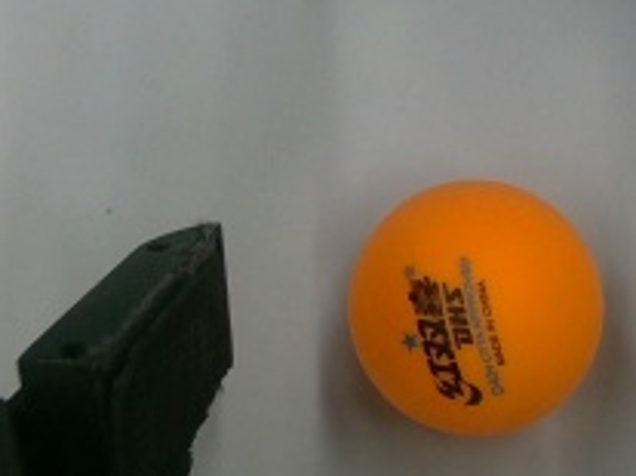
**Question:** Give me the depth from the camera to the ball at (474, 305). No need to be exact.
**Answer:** 9 cm

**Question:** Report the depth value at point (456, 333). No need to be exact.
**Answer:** 9 cm

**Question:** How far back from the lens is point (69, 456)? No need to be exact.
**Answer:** 7 cm

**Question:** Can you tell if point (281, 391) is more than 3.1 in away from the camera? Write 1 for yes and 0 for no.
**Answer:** 1

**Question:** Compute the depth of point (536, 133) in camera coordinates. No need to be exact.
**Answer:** 13 cm

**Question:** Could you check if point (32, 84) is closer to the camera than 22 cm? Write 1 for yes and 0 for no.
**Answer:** 1

